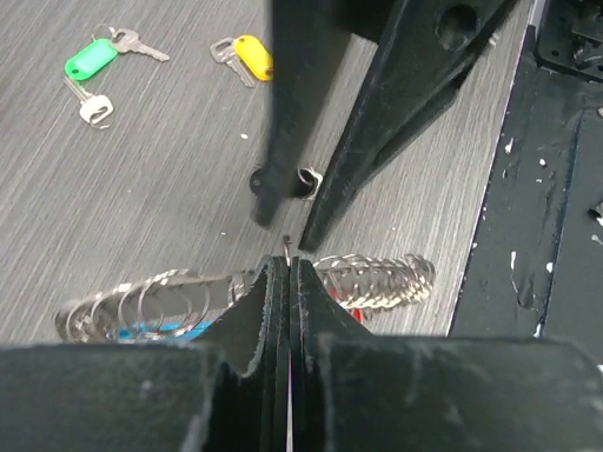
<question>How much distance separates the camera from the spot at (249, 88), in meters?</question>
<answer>0.372 m</answer>
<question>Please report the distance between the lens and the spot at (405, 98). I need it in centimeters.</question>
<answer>11.2 cm</answer>
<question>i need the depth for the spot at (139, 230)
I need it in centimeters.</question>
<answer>33.0 cm</answer>
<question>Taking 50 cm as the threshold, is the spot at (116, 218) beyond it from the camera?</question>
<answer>no</answer>
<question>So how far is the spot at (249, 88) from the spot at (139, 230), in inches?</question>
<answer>5.6 in</answer>
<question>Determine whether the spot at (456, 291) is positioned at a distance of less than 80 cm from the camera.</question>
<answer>yes</answer>
